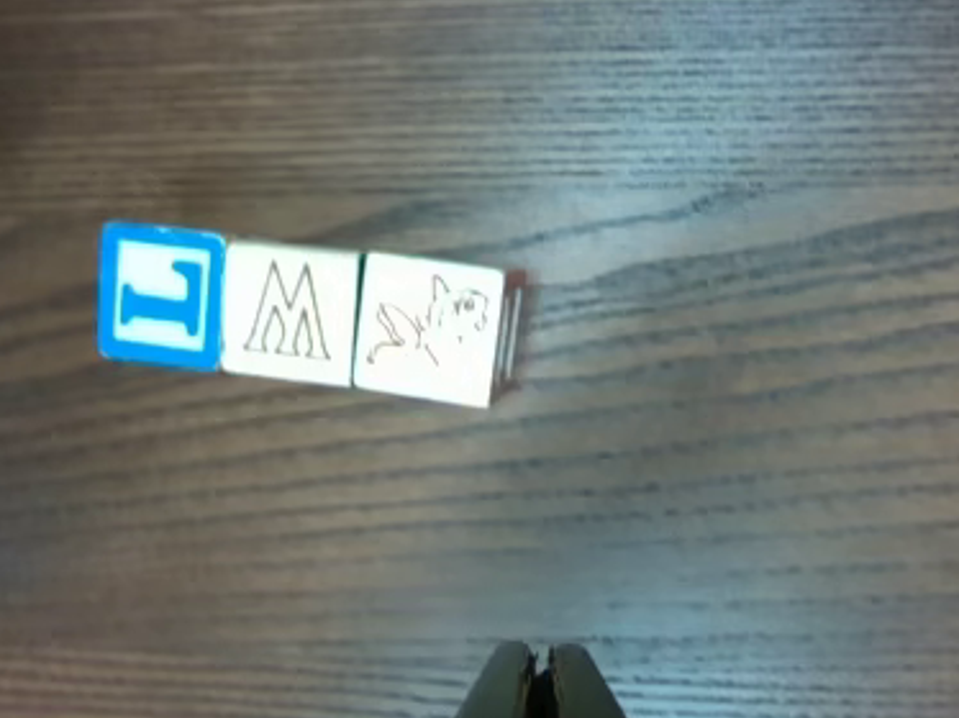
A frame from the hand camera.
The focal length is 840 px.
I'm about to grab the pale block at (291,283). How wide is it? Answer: About 3.0 cm.
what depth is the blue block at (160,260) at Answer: Close to 18.4 cm.
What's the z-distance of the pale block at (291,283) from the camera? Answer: 18.0 cm, roughly.
